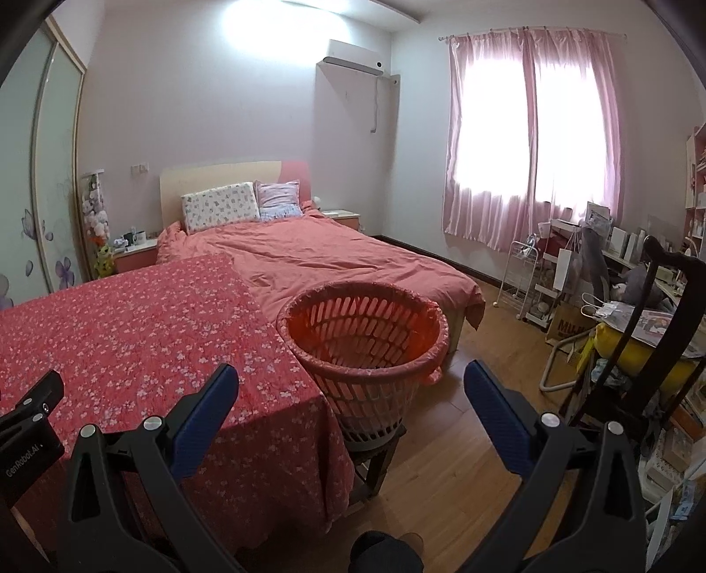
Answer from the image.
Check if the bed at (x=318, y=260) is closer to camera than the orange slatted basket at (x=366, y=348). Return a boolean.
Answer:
False
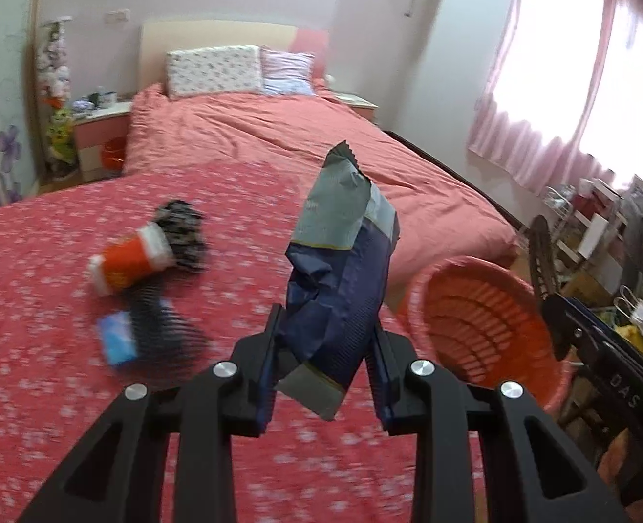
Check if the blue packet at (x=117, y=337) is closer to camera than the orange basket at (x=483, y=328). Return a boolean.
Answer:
True
